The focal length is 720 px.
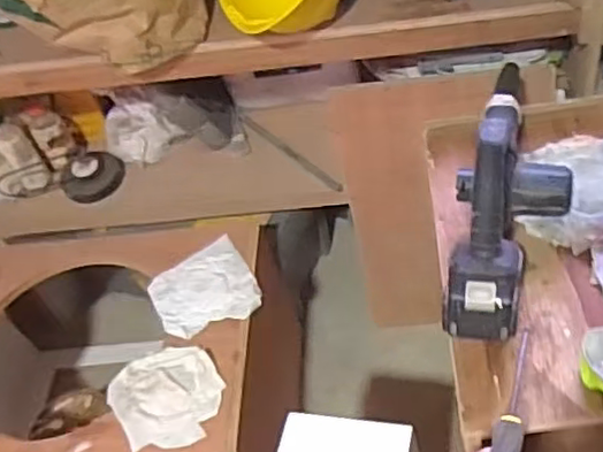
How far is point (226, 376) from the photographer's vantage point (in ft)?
3.973

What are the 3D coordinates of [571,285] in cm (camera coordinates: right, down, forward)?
(31.1, 6.9, 79.7)

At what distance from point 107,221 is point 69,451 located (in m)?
0.578

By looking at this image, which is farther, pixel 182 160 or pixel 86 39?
pixel 182 160

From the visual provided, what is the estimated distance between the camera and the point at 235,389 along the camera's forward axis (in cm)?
120.0

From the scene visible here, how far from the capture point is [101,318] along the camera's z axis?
188.5 cm

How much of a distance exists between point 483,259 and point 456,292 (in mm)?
45

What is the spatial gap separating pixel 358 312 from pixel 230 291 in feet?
1.344

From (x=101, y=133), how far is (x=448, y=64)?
2.616 feet

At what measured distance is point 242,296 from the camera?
4.294 feet

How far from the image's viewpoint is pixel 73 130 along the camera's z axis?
160.6 cm

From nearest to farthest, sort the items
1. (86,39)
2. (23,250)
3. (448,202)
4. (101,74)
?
(448,202) → (86,39) → (101,74) → (23,250)

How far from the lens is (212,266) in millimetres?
1354

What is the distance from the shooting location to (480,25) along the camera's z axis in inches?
46.56

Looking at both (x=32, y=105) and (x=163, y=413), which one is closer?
(x=163, y=413)

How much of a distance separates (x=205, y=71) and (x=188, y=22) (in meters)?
0.083

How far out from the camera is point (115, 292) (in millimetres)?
1885

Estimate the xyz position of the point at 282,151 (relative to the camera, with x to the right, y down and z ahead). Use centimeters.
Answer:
(-3.4, -15.8, 154.8)

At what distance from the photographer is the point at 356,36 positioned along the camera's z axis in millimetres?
1200

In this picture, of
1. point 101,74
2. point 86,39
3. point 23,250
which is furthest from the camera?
point 23,250

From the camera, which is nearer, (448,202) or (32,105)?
(448,202)

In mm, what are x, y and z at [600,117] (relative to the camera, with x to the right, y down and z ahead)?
(415, -151, 951)

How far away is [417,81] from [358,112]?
0.417 ft
